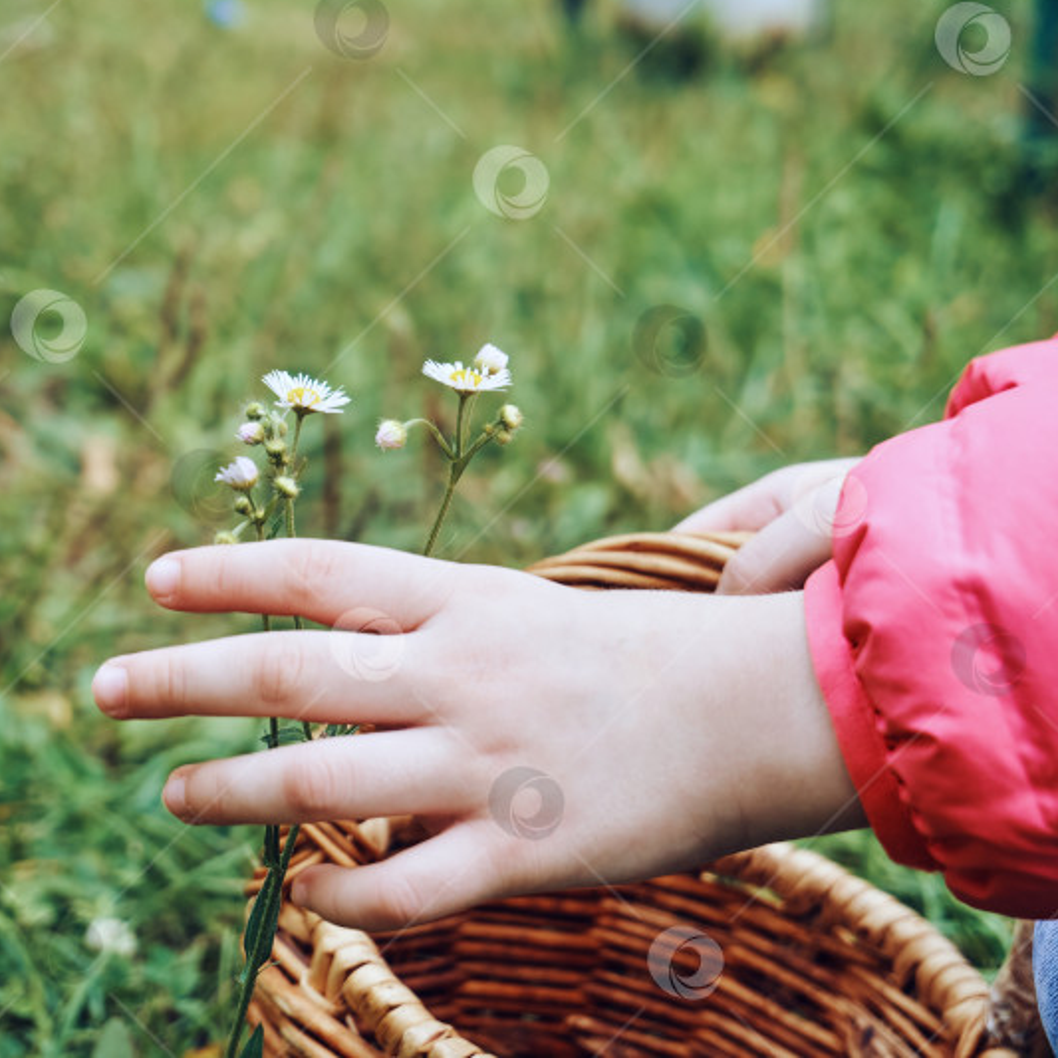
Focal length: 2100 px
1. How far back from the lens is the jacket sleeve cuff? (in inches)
14
